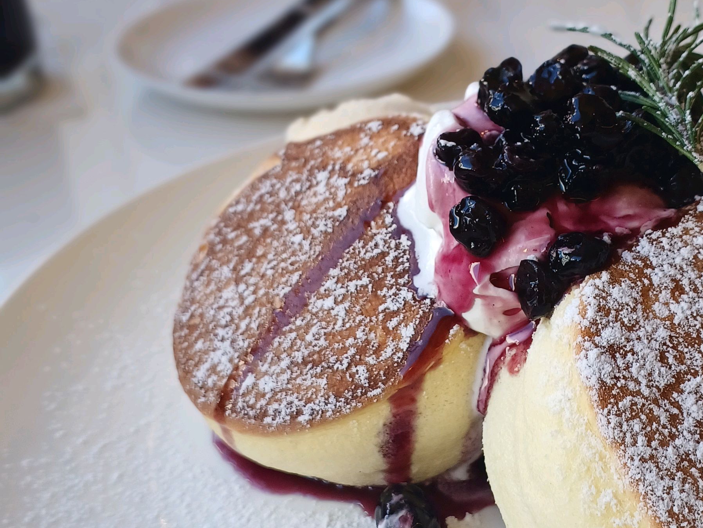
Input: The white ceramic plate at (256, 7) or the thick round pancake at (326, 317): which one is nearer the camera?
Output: The nearer one is the thick round pancake.
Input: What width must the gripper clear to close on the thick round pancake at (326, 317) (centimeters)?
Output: 7.9 cm or so.
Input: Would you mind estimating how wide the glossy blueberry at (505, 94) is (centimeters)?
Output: I'd estimate 1.4 cm.
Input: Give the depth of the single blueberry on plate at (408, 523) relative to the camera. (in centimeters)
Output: Around 31.7 cm.
